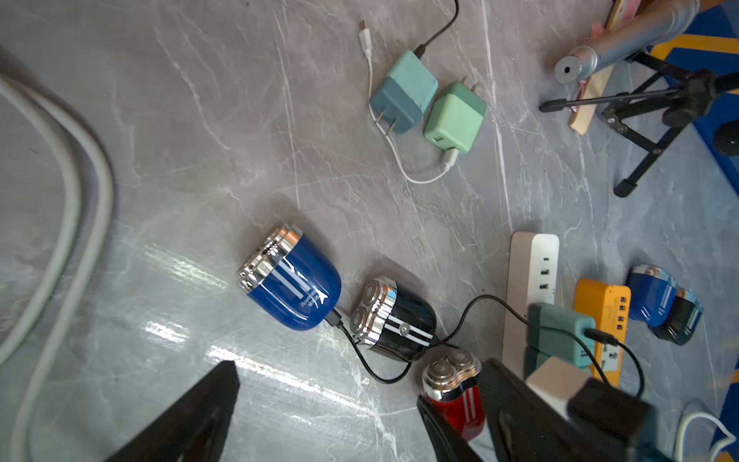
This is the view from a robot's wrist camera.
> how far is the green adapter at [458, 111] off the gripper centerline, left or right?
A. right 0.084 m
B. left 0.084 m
A. right 0.084 m
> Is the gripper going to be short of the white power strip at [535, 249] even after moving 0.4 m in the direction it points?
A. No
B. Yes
A. No
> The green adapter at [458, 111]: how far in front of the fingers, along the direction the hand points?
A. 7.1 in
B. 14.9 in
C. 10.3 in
A. 7.1 in
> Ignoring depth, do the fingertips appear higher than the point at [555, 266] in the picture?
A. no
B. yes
A. no
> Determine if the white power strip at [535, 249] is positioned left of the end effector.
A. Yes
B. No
B. No
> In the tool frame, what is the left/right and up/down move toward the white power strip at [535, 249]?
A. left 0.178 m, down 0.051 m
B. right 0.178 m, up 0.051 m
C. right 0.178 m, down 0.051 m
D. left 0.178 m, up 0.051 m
C. right 0.178 m, down 0.051 m
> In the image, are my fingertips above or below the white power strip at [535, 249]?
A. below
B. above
A. below
